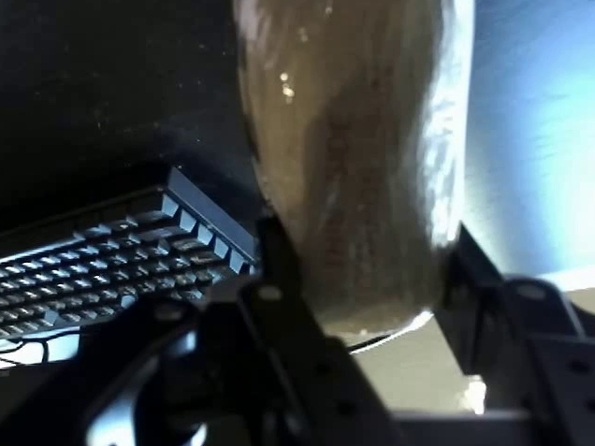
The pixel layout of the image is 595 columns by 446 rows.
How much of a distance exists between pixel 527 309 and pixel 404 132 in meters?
0.040

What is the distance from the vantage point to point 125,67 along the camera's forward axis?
0.338m

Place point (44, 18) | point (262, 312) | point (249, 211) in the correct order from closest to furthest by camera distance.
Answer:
point (262, 312)
point (44, 18)
point (249, 211)

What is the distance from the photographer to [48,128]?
387 millimetres

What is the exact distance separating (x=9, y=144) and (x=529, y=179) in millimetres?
323

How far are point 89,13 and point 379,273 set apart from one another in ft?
0.711

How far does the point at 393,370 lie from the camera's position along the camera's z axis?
0.804m

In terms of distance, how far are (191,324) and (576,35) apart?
27.2 centimetres

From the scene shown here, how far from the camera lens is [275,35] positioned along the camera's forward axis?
0.442 feet

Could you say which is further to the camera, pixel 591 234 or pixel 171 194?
pixel 591 234

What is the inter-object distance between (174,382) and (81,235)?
0.362 meters

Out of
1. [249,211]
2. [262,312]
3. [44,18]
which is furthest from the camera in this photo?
[249,211]

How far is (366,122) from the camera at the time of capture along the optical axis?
137 mm

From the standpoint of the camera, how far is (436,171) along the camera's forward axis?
0.473 feet

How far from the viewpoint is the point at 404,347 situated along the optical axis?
2.644ft

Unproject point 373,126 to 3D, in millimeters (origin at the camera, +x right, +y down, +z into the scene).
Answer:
(15, -19, 138)

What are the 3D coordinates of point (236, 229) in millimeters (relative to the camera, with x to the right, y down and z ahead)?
(-43, 4, 475)

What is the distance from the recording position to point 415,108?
0.447ft

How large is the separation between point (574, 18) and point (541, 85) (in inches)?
1.93

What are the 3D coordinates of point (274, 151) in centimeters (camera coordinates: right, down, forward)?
(-0.5, -1.5, 14.7)

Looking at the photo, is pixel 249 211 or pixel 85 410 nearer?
pixel 85 410

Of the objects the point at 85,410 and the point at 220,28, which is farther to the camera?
the point at 220,28

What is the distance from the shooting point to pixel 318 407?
0.091 metres
